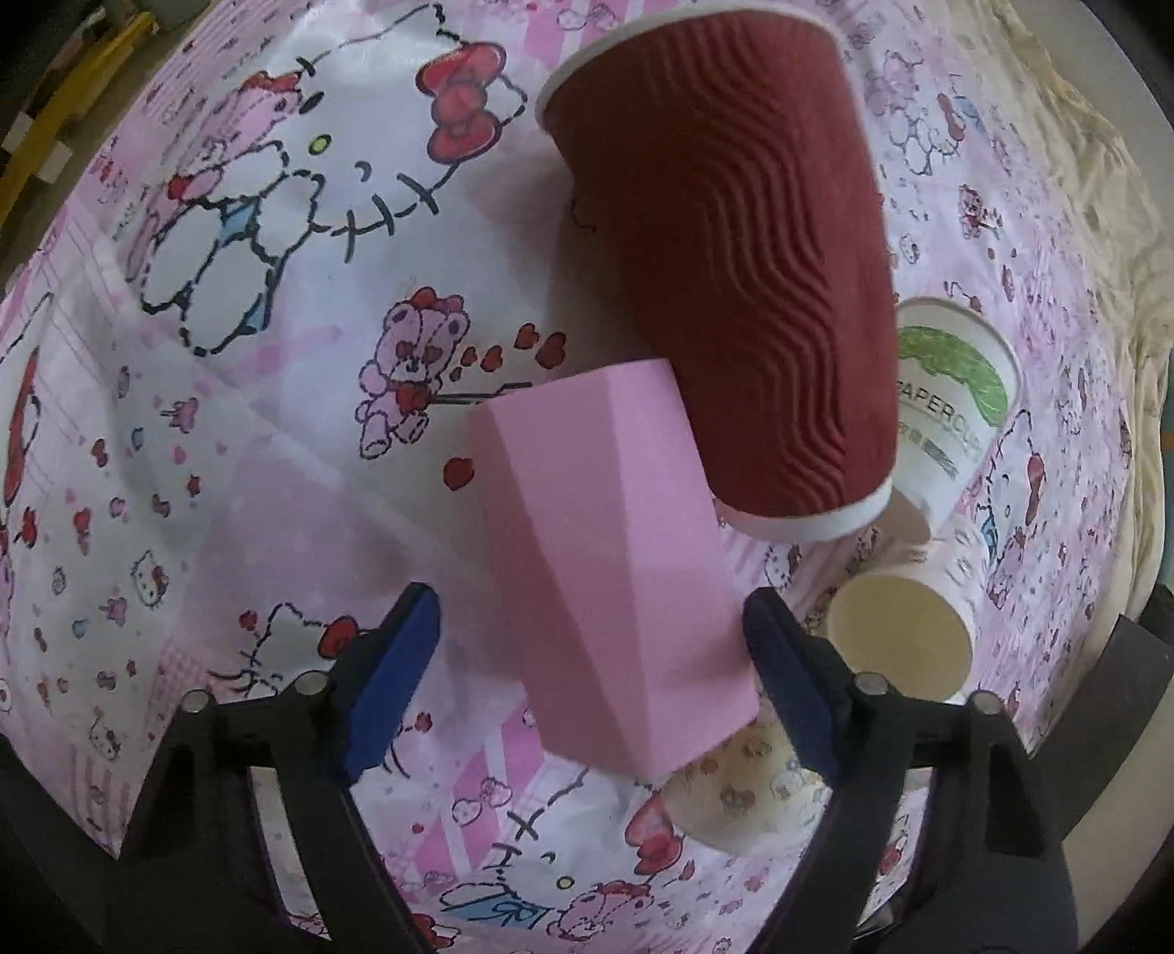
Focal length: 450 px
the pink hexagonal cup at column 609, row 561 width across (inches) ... 2.0
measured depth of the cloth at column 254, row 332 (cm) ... 9.5
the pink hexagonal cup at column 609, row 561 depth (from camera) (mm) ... 89
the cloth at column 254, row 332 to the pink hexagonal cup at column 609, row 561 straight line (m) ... 0.112
